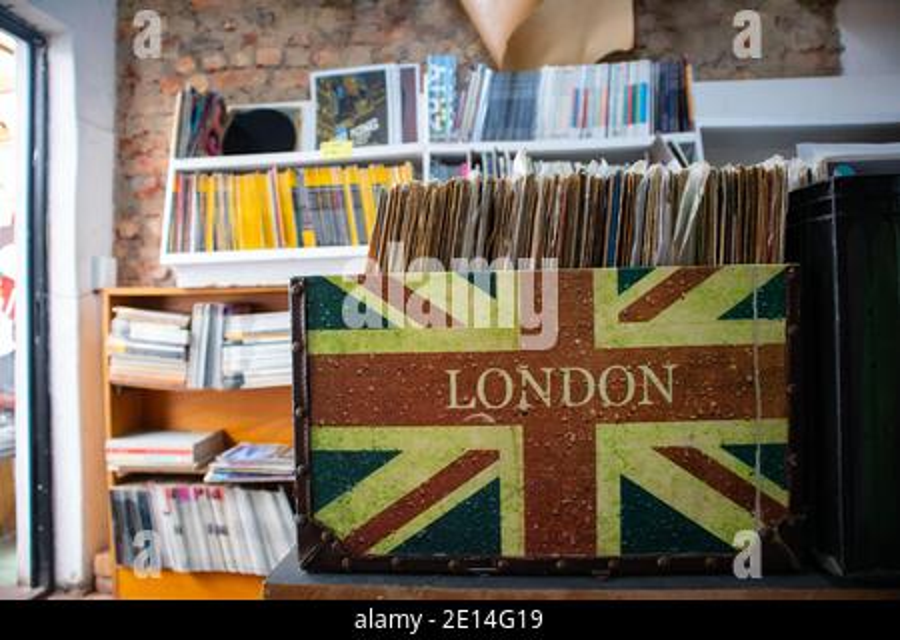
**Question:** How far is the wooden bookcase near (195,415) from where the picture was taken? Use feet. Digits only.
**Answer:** 8.2

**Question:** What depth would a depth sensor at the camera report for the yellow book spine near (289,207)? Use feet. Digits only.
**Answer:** 7.4

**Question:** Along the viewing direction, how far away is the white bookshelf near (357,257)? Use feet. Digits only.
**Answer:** 7.2

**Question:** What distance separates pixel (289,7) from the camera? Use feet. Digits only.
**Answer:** 8.3

